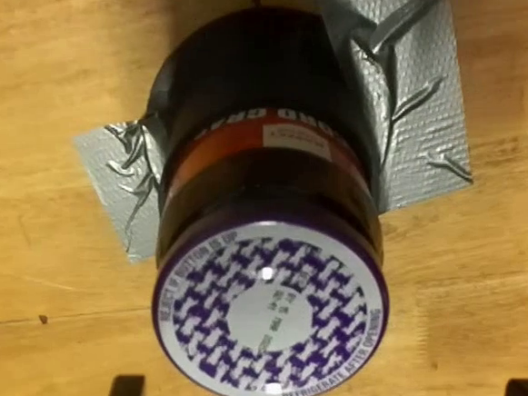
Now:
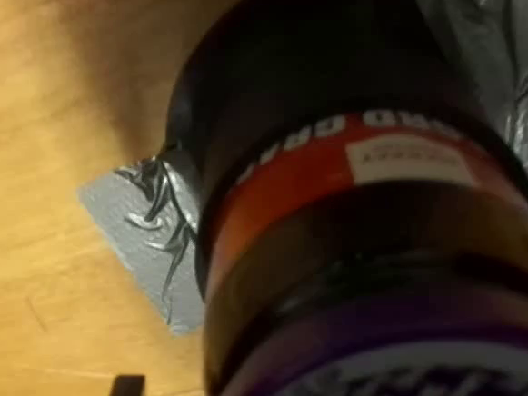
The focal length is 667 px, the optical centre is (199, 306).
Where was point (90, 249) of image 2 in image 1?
[76, 184]
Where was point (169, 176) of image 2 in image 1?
[145, 137]
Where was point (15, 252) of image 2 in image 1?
[18, 178]
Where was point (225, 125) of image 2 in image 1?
[191, 103]
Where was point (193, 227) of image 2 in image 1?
[156, 177]
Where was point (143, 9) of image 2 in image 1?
[144, 13]
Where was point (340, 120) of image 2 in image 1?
[263, 111]
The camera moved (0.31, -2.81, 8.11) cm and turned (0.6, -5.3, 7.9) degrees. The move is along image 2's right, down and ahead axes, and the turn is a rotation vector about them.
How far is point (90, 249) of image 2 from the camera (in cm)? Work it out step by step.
Same point in image 1: (76, 184)
Lens distortion: small
Without the rotation = (76, 184) rotated by (-0.6, 5.3, -7.9) degrees = (124, 206)
Shift in y = 206 − 249 = -43 px
Pixels from centre = 206 − 306 = -100 px
Depth = (focal length × move down − pixels from centre × move ahead) / shift = (667 × (-2.81) − (-100) × 8.11) / (-43) = (-1874.27 − (-811)) / (-43) = -1063.27 / (-43) = 24.7 cm
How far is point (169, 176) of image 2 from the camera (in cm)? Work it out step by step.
Same point in image 1: (145, 137)
Lens distortion: small
Without the rotation = (145, 137) rotated by (-0.6, 5.3, -7.9) degrees = (185, 150)
Shift in y = 150 − 176 = -26 px
Pixels from centre = 150 − 306 = -156 px
Depth = (focal length × move down − pixels from centre × move ahead) / shift = (667 × (-2.81) − (-156) × 8.11) / (-26) = (-1874.27 − (-1265.16)) / (-26) = -609.11 / (-26) = 23.4 cm
